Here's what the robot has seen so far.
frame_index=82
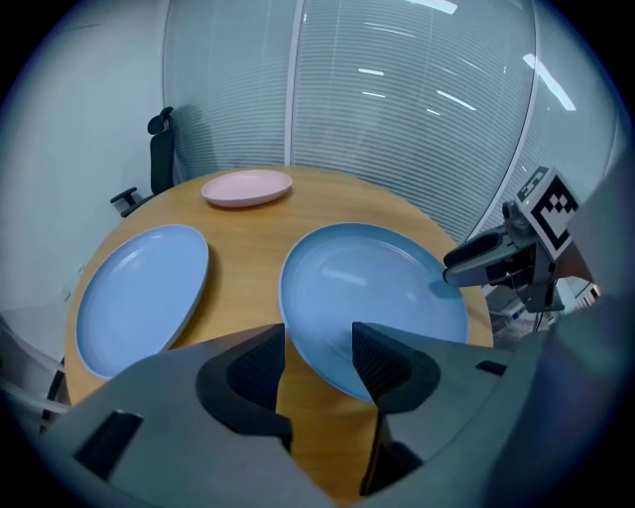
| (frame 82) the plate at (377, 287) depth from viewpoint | 15.6 cm |
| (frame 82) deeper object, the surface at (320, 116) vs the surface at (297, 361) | The surface at (320, 116) |
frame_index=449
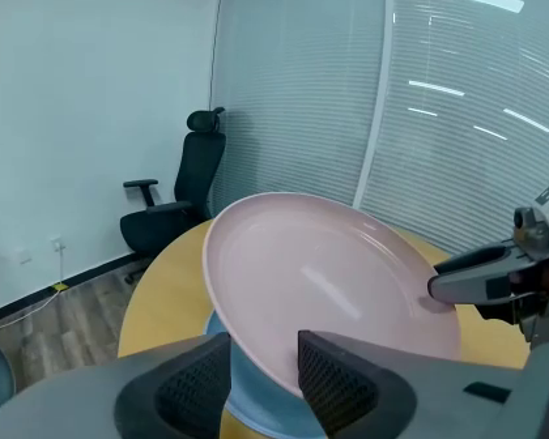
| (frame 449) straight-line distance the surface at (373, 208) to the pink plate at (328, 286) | 84.1 cm |
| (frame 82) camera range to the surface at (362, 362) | 7.8 cm |
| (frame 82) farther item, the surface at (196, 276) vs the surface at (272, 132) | The surface at (272, 132) |
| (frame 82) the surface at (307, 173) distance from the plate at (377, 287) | 60.2 cm |
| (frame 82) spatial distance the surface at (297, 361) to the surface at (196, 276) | 17.0 cm |
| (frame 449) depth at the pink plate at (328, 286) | 16.4 cm |
